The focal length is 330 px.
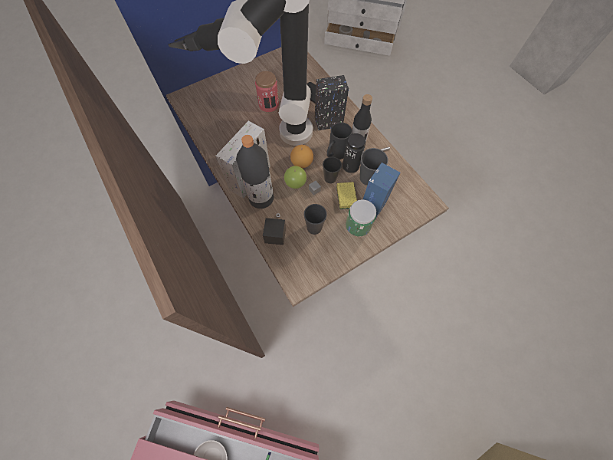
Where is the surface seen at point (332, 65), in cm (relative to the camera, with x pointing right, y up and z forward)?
(19.5, 121.4, 240.7)

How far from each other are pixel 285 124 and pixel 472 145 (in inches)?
57.60

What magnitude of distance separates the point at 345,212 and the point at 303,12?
59.2 cm

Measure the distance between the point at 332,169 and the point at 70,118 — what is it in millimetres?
2031

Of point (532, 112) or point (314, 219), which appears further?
point (532, 112)

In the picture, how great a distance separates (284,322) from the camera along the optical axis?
165.8cm

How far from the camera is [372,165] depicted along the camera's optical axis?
1165mm

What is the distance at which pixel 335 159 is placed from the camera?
1121 millimetres

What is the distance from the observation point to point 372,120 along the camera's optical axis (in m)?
2.196

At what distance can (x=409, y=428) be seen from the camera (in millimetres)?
1472

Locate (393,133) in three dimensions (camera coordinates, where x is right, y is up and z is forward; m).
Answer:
(0.575, 0.641, 2.155)

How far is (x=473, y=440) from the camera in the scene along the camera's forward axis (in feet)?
4.772

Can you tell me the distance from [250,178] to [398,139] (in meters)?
1.469

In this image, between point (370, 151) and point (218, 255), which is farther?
point (218, 255)

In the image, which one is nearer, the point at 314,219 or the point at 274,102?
the point at 314,219

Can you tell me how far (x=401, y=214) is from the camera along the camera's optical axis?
112.4 centimetres

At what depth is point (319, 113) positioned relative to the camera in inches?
46.76
